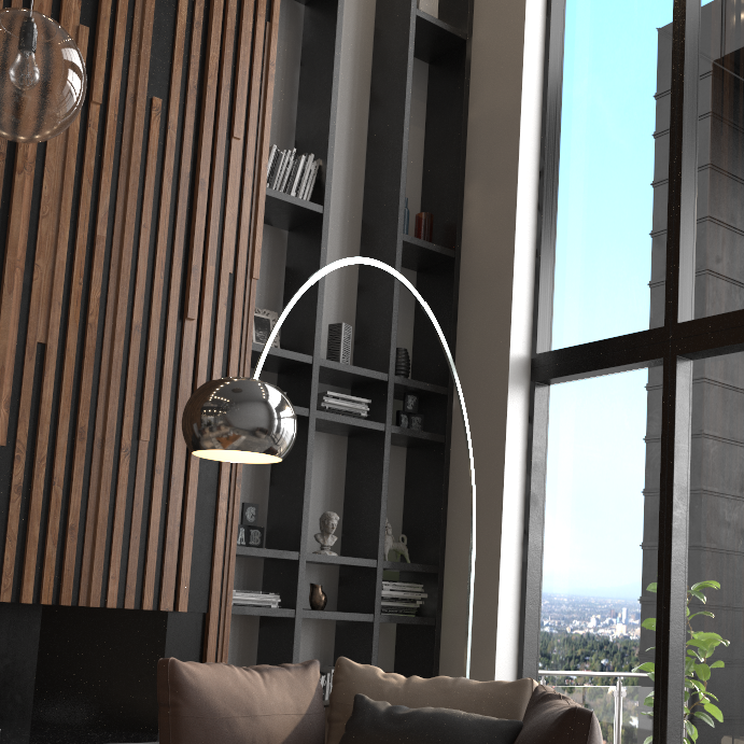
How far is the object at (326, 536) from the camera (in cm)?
509.9
